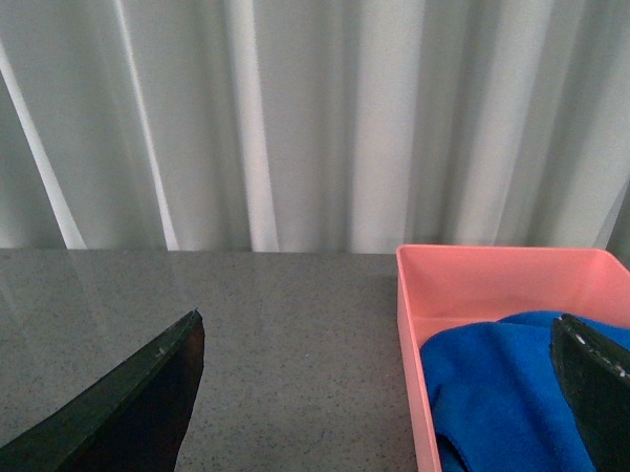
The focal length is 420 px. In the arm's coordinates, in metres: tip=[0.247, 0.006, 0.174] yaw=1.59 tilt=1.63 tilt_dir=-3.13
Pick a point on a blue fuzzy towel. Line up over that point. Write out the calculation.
Blue fuzzy towel: at (504, 425)
Where the gripper would land: below the image
Error right in the image ~ 0.128 m
Error up in the image ~ 0.156 m
Image right, in the arm's axes = (cos(yaw), sin(yaw)) = (cos(1.59), sin(1.59)) = (-0.019, 1.000)
Image up, in the arm's axes = (-sin(yaw), cos(yaw)) = (-1.000, -0.019)
Move = error right * image right + error up * image up = 0.128 * (-0.019, 1.000) + 0.156 * (-1.000, -0.019) = (-0.158, 0.125) m
Target = tip + move = (0.247, 0.006) + (-0.158, 0.125) = (0.089, 0.131) m
Distance to move = sqrt((-0.158)**2 + 0.125**2) = 0.201 m
Lined up before moving (within 0.02 m)? 0.201 >= 0.02, so no
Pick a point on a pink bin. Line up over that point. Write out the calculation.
Pink bin: at (453, 286)
Where the gripper would land: below the image
Error right in the image ~ 0.130 m
Error up in the image ~ 0.341 m
Image right, in the arm's axes = (cos(yaw), sin(yaw)) = (cos(1.59), sin(1.59)) = (-0.019, 1.000)
Image up, in the arm's axes = (-sin(yaw), cos(yaw)) = (-1.000, -0.019)
Move = error right * image right + error up * image up = 0.130 * (-0.019, 1.000) + 0.341 * (-1.000, -0.019) = (-0.343, 0.124) m
Target = tip + move = (0.247, 0.006) + (-0.343, 0.124) = (-0.096, 0.130) m
Distance to move = sqrt((-0.343)**2 + 0.124**2) = 0.365 m
Lined up before moving (within 0.02 m)? 0.365 >= 0.02, so no
